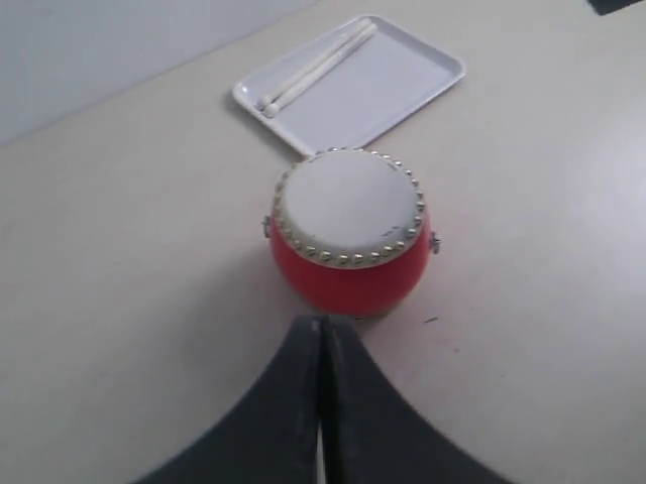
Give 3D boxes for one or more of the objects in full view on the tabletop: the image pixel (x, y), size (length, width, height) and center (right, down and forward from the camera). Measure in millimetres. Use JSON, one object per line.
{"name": "red drum", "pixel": [349, 230], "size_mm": [121, 120, 107], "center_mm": [22, 4, 427]}

